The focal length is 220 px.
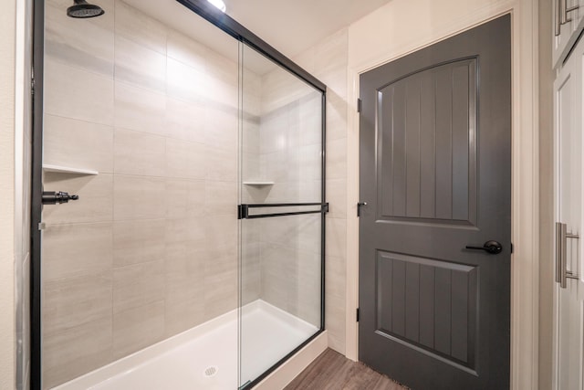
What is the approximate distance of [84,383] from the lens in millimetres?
1315

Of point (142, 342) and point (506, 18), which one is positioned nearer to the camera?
point (506, 18)

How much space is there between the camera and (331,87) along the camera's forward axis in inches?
70.7

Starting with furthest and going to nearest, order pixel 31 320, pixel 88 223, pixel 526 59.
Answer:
pixel 88 223
pixel 526 59
pixel 31 320

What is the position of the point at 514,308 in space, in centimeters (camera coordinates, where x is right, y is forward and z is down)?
(108, 109, 55)

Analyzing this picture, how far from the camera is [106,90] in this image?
1.40 metres

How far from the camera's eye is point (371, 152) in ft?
5.16

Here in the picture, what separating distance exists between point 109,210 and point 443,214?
6.64ft

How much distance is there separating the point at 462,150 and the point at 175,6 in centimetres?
203

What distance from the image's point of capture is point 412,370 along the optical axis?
1.38m

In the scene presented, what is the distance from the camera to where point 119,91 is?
1.45 metres

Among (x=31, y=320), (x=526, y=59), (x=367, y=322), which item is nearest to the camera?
(x=31, y=320)

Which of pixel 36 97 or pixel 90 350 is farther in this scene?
pixel 90 350

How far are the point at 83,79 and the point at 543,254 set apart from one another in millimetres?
2580

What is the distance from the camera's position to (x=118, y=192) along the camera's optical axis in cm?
145

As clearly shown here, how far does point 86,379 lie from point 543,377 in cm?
240

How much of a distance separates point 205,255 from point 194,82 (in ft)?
4.67

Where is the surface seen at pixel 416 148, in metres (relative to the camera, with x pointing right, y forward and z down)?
(0.76, 1.38, -0.29)

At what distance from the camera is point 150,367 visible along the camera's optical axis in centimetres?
152

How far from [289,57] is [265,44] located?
83 centimetres

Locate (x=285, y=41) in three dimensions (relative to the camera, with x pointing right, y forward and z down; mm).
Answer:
(-57, 1880, -1284)

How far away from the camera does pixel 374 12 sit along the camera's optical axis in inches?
61.4
